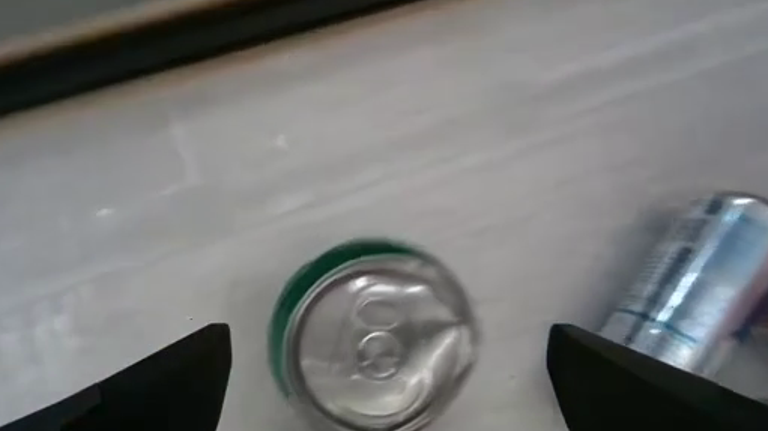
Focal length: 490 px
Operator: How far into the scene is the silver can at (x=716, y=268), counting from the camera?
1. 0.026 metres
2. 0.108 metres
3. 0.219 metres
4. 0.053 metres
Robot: 3.
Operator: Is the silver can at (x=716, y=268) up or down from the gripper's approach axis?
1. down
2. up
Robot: 1.
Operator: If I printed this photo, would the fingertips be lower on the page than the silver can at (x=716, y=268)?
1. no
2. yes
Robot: 2.
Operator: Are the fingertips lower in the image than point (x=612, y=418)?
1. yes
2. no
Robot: 2.
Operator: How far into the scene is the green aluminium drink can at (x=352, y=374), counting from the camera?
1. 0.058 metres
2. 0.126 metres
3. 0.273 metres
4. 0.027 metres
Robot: 2.
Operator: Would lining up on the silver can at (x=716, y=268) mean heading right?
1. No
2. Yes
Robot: 2.
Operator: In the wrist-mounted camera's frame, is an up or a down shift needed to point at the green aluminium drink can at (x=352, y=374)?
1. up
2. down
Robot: 2.
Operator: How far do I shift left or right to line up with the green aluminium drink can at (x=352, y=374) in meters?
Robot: Left by 0.007 metres
